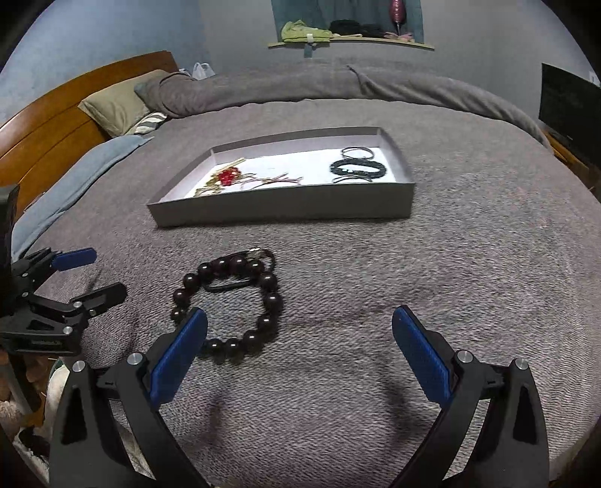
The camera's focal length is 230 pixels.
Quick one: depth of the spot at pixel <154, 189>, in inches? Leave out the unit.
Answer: 14.1
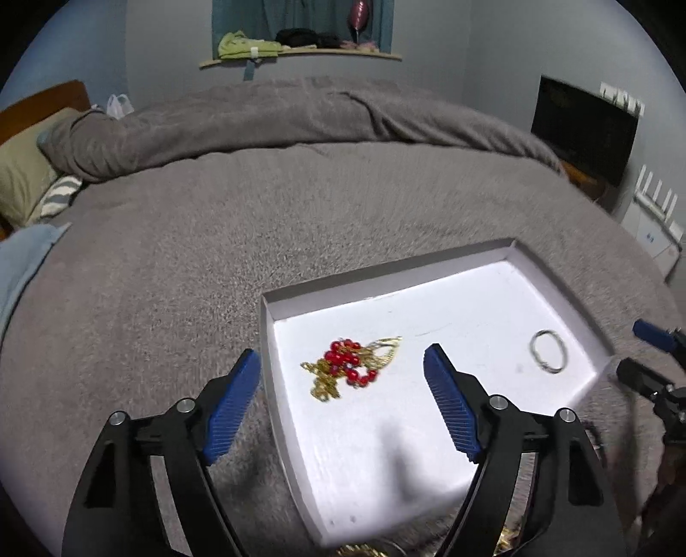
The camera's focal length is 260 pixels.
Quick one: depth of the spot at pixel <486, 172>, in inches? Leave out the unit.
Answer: 20.1
